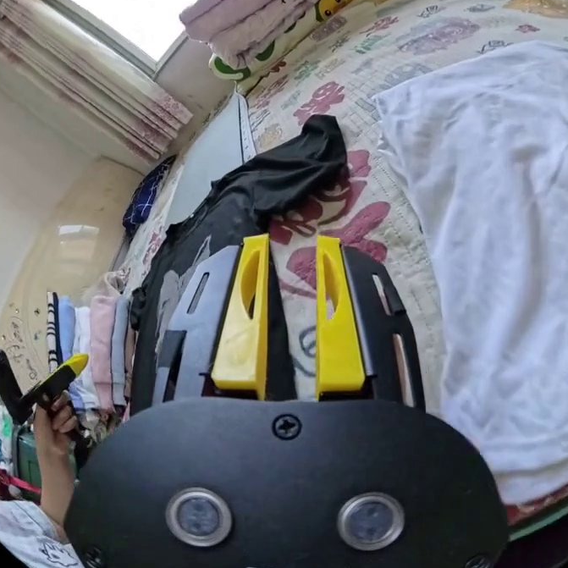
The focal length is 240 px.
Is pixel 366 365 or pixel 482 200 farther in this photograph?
pixel 482 200

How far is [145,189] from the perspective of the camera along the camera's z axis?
5.092ft

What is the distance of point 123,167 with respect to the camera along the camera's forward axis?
178.9 centimetres

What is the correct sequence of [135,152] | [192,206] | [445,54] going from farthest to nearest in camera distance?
[135,152]
[192,206]
[445,54]

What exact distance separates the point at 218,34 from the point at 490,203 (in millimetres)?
1281

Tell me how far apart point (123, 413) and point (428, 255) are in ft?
2.880

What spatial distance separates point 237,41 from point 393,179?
41.52 inches

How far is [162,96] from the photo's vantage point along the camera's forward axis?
4.176 feet

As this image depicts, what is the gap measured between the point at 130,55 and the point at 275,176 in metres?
2.138

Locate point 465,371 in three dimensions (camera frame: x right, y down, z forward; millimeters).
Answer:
(129, 69, 138)

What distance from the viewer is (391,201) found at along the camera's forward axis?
248 mm

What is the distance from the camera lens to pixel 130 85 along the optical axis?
3.688ft

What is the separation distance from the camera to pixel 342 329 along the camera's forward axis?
0.249 feet

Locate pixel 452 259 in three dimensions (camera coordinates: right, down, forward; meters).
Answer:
(0.135, -0.015, 0.162)

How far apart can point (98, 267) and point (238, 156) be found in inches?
56.04

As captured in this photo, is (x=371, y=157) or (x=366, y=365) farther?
(x=371, y=157)

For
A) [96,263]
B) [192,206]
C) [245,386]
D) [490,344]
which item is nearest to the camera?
[245,386]

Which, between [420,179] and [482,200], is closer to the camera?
[482,200]

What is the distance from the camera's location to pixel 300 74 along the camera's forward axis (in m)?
0.585

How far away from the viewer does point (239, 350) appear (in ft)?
0.235

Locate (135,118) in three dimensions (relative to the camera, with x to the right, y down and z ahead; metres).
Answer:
(-1.213, -1.256, 1.377)

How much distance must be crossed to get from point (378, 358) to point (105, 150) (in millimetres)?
2583

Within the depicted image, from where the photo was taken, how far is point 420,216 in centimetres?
19.1
